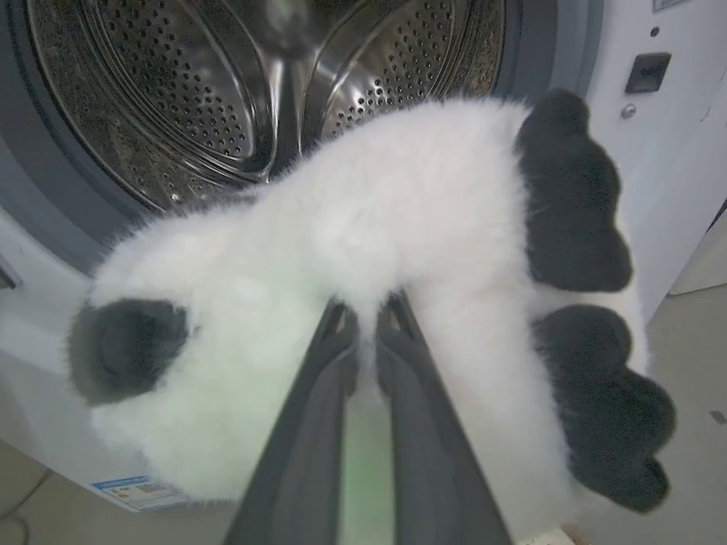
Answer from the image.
Say the depth of the spot at column 563, row 77. 19.9cm
Need depth of the spot at column 691, row 372 from the camera. 57.0cm
how far away is the spot at column 542, row 66 from the camera in this shot 20.5cm
How far off is the spot at column 542, row 66 from the spot at column 563, row 77? 1.4cm
Please give distance of the spot at column 701, row 450 from the spot at column 5, row 390. 78.7cm
depth check: the spot at column 701, row 450 vs the spot at column 5, row 390, which is farther The spot at column 701, row 450
What depth would a depth sensor at the camera report for the spot at column 672, row 334? 62.5cm
How far from the camera would you say the spot at column 714, row 257 is? 59.1cm
